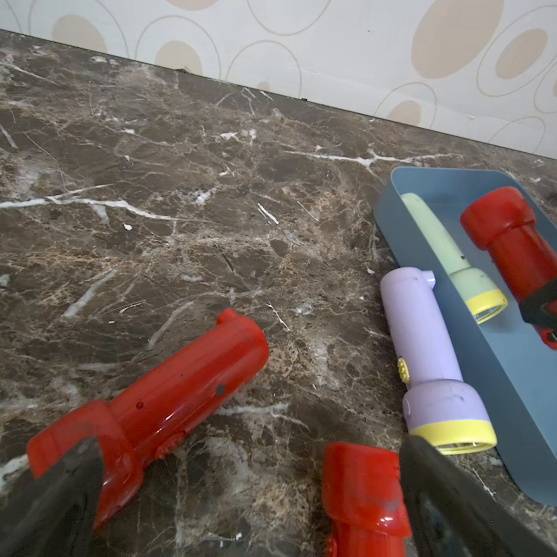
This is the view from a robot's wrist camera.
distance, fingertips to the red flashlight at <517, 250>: 266 mm.
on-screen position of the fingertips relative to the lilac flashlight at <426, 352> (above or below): Below.
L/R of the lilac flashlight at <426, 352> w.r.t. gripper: Right.
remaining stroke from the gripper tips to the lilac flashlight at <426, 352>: 102 mm.
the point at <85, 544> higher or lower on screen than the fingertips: Lower.
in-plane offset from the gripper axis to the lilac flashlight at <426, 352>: Right by 117 mm; down by 48 mm.
